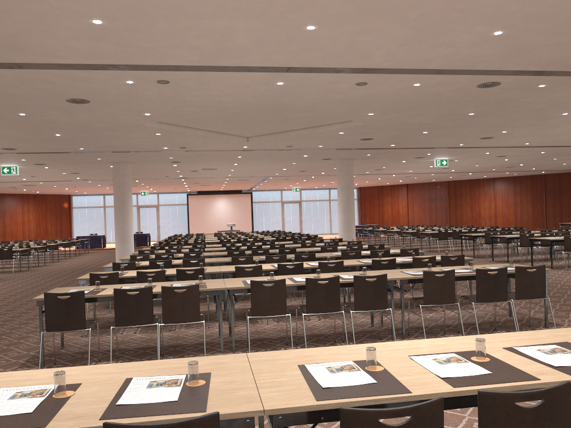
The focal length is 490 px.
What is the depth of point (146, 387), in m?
2.515
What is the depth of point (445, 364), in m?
2.740
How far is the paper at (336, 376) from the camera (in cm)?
265.8
